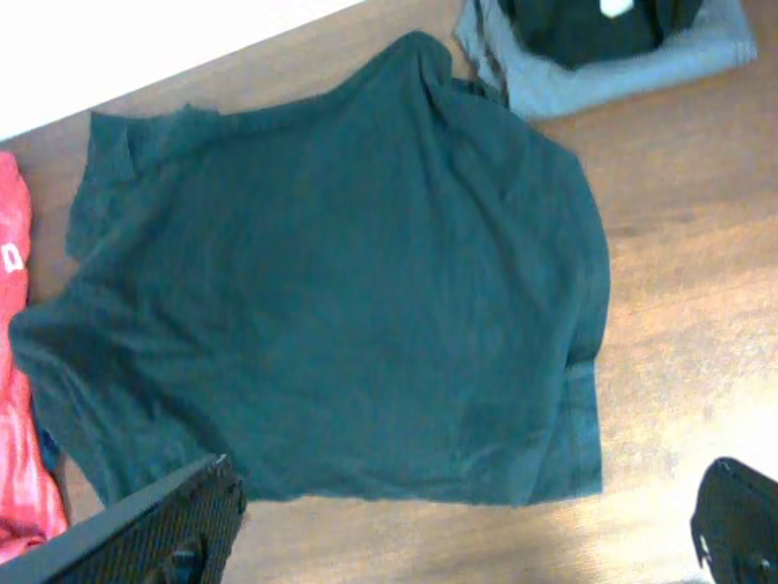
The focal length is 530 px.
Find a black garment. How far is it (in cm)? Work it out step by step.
Location: (326, 317)
Edges: (309, 491), (311, 97)
Size in pixels = √((311 − 309)² + (491 − 97)²) = 394 px
True size ≈ 44.9 cm
Distance from the camera = focal length × true size ÷ size in pixels = 530 × 44.9 ÷ 394 = 60.4 cm
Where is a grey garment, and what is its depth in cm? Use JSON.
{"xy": [548, 91], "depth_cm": 54.0}
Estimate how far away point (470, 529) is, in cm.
46.5
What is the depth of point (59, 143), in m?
0.731
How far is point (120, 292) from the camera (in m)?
0.607
